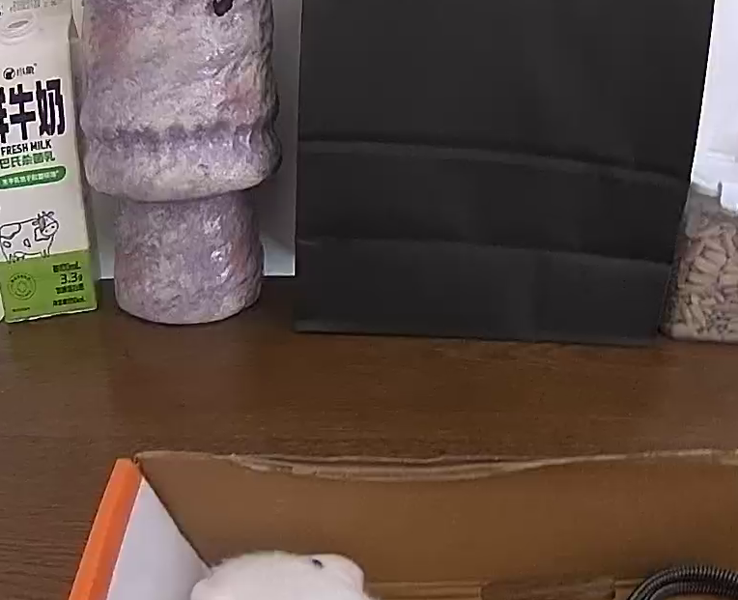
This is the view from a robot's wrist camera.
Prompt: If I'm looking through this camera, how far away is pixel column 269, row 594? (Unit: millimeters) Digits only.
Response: 209

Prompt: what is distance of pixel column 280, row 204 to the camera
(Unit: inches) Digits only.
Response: 20.1

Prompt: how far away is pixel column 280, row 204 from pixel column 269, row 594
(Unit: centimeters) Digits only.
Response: 34.2

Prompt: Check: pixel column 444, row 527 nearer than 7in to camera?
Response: nope

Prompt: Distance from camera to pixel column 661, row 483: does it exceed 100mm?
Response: yep

